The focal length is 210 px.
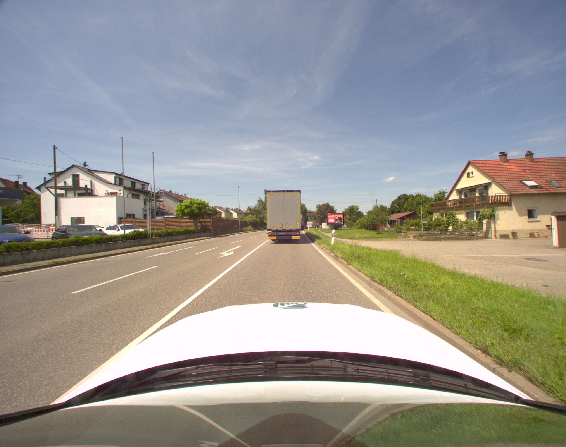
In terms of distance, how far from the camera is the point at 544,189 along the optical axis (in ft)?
71.0

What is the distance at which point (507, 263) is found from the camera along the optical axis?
9.98 metres

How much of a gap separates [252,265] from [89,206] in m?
28.9

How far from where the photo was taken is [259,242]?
1760cm

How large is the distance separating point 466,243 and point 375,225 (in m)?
25.9

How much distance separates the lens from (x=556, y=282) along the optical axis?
6878 millimetres

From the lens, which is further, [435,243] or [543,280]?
[435,243]

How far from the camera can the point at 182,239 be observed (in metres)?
19.7

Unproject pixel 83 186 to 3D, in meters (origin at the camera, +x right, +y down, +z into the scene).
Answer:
(-28.78, -5.04, 29.98)

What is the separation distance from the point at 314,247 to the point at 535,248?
15759 mm

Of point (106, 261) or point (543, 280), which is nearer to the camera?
point (543, 280)

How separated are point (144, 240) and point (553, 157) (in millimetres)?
45293

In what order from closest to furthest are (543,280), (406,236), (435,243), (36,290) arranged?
(36,290), (543,280), (435,243), (406,236)

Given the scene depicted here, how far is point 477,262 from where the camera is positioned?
1025 centimetres

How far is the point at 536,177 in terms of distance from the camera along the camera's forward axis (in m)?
23.2

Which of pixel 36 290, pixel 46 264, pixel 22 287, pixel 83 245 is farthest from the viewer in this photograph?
pixel 83 245

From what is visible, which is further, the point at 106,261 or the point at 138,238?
the point at 138,238

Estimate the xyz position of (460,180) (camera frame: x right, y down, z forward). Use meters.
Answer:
(23.18, -5.50, 28.30)

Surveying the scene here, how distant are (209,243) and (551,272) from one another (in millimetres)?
18406

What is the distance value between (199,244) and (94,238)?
610cm

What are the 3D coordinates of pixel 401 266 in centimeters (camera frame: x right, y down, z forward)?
(333, 127, 614)

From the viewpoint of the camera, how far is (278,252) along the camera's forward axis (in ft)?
37.1

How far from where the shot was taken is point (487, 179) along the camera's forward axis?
24.5 m
